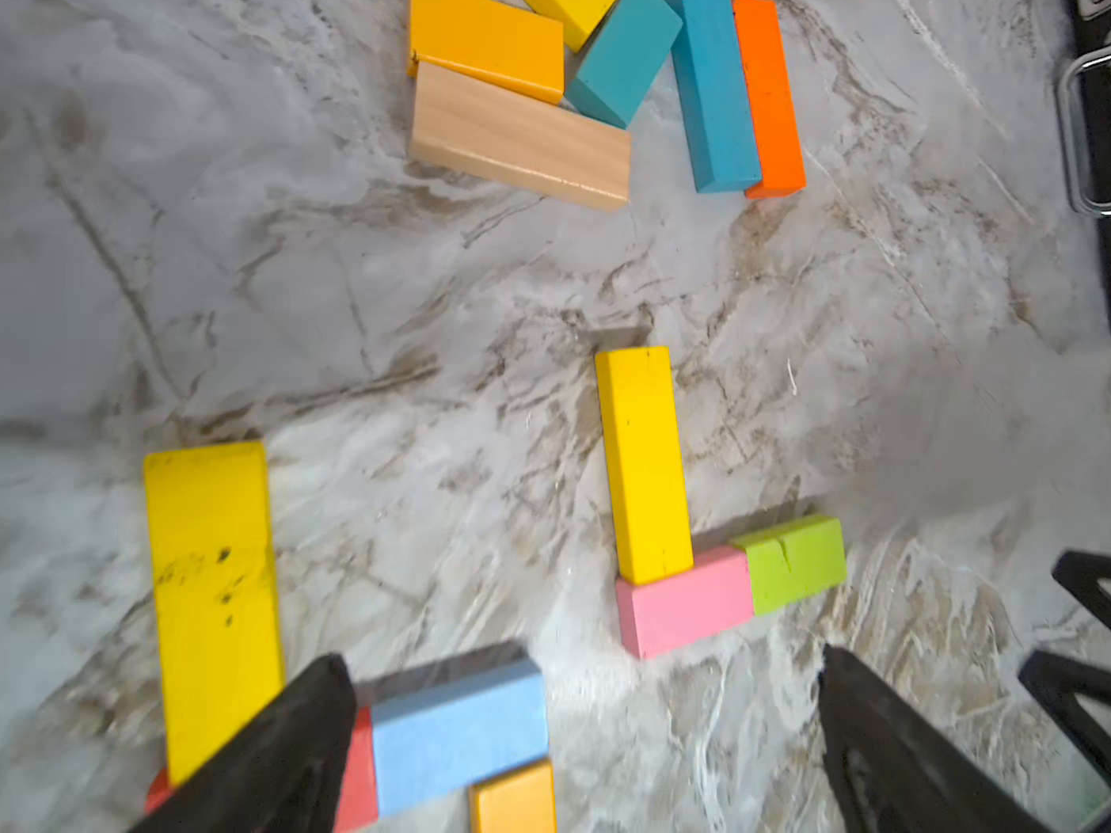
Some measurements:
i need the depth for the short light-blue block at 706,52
9.8 inches
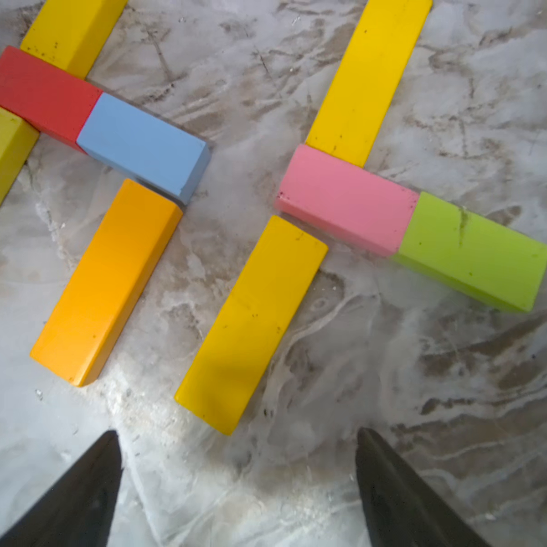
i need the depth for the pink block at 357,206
5.5 inches
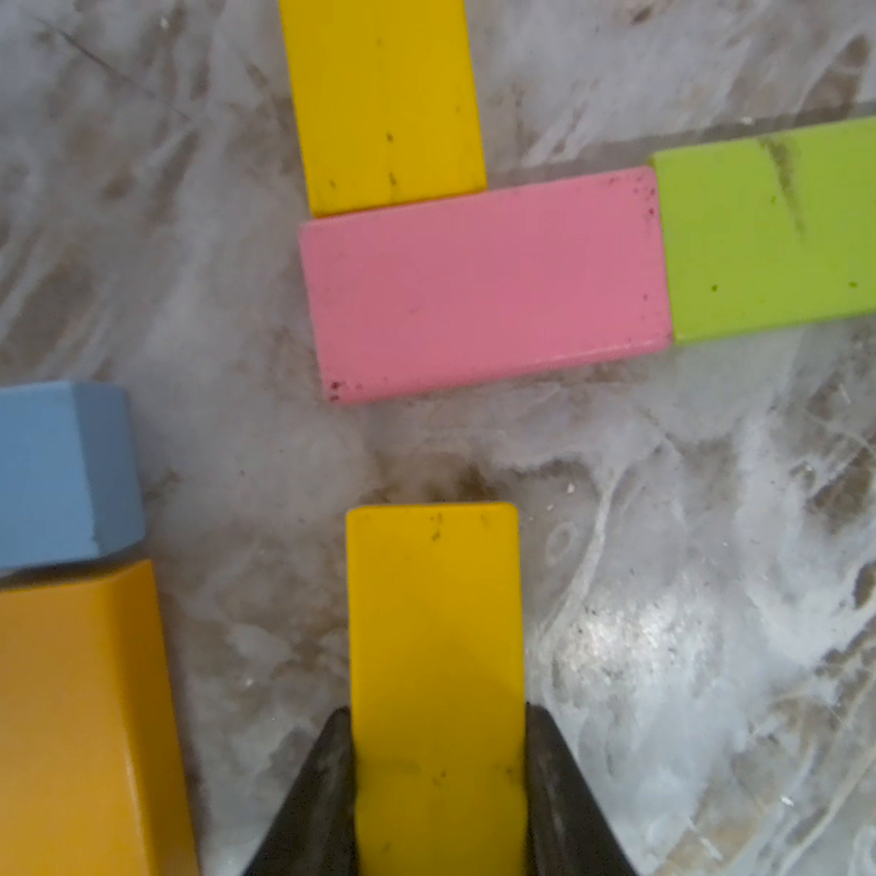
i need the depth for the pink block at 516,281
3.2 inches
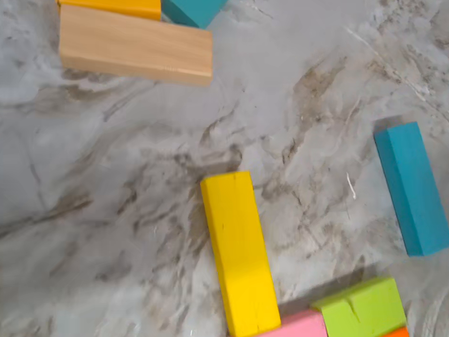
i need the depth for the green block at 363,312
8.1 inches
